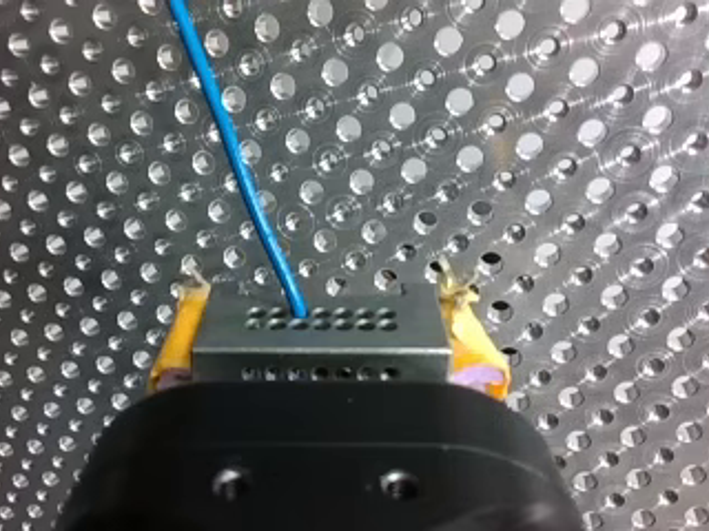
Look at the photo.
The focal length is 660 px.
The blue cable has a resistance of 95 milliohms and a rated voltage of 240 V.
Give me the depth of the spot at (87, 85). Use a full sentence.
The image puts the spot at (87, 85) at a depth of 259 millimeters.
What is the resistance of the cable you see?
95 milliohms
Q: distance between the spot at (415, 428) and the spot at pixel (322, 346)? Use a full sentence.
From the spot at (415, 428) to the spot at pixel (322, 346) it is 31 millimeters.
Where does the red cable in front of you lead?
The cable is blue, not red, and it leads down to the grey metal piece with holes.
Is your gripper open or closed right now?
Partly open, fingers around something
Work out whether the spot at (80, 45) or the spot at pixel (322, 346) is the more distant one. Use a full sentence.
Comparing the spot at (80, 45) with the spot at pixel (322, 346), the object at greater depth is the spot at (80, 45).
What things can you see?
Blue cable, grey metal piece with holes, perforated metal surface, orange-yellow fingers, black gripper body
